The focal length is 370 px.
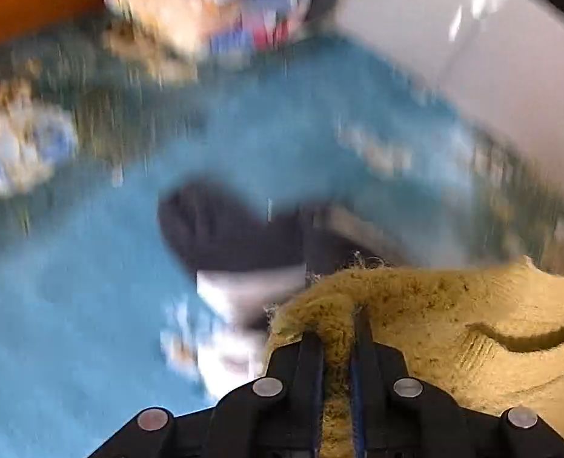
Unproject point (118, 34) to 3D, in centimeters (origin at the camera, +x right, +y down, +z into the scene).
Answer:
(-41.5, -46.5, 76.6)

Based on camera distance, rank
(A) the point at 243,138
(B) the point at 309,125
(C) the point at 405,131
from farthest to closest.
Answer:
(C) the point at 405,131 > (B) the point at 309,125 > (A) the point at 243,138

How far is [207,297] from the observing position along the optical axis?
413 millimetres

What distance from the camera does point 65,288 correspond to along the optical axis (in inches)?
14.36

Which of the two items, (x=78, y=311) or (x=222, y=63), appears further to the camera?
(x=222, y=63)

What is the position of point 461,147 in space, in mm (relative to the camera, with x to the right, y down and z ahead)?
(505, -231, 958)

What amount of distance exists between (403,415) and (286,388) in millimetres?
26

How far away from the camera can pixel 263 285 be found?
1.431ft

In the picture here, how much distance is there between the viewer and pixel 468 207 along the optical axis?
0.743 metres

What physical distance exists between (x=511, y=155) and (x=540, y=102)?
45.2cm

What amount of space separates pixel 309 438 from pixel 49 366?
35.0cm

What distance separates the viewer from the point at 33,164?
0.453 meters

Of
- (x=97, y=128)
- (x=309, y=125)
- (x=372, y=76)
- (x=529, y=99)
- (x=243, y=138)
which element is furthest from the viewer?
(x=529, y=99)

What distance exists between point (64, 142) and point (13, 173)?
0.101 meters

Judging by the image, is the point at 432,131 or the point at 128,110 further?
the point at 432,131

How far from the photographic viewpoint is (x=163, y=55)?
0.762m

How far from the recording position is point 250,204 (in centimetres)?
53.4

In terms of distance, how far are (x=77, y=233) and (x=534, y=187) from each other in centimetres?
121.0

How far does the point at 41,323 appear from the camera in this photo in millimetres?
328

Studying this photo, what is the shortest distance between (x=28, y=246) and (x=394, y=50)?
5.019 feet

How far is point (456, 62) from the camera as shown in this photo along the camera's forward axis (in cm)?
134.2

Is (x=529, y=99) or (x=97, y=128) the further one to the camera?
(x=529, y=99)

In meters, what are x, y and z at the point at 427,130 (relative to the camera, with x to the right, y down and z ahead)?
(0.398, -0.272, 0.951)
